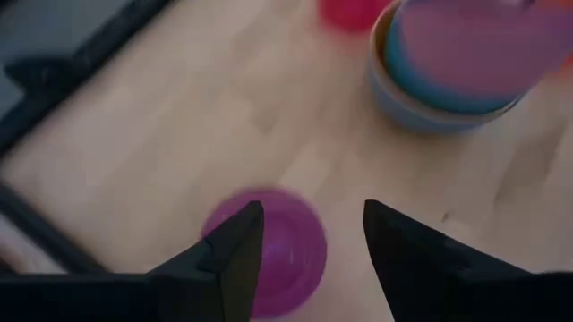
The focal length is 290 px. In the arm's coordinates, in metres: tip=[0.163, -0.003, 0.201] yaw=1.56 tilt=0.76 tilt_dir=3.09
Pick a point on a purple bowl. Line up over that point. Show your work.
Purple bowl: pixel (279, 246)
Going straight down, the gripper lands at: (291, 262)
Offset right in the picture ≈ -0.012 m
Offset up in the picture ≈ 0.017 m
Picture right, in the arm's axes = (cos(yaw), sin(yaw)) = (cos(1.56), sin(1.56)) = (0.011, 1.000)
Picture up, in the arm's axes = (-sin(yaw), cos(yaw)) = (-1.000, 0.011)
Move = offset right × picture right + offset up × picture up = -0.012 × (0.011, 1.000) + 0.017 × (-1.000, 0.011) = (-0.017, -0.012) m
Goal = tip + move = (0.163, -0.003) + (-0.017, -0.012) = (0.146, -0.015) m
Length of the move = √((-0.017)² + (-0.012)²) = 0.021 m
Already lined up (within 0.02 m)? 0.021 ≥ 0.02, so no
